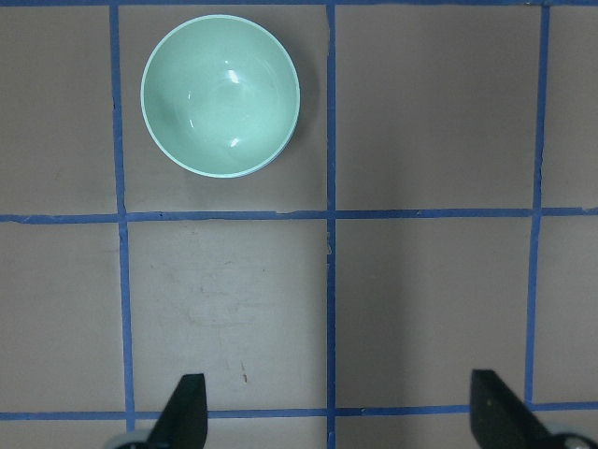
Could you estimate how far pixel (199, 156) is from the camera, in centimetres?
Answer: Its depth is about 45.3 cm.
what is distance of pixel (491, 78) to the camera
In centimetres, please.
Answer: Approximately 49.4 cm.
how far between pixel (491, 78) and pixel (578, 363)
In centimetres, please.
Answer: About 35.8 cm.
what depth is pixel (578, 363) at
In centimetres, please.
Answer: It's 52.5 cm away.
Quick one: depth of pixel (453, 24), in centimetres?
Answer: It's 48.8 cm away.
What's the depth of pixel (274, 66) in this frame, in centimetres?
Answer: Roughly 45.0 cm.
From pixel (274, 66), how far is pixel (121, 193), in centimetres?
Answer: Roughly 22.5 cm.
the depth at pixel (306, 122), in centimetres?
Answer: I'd estimate 49.6 cm.
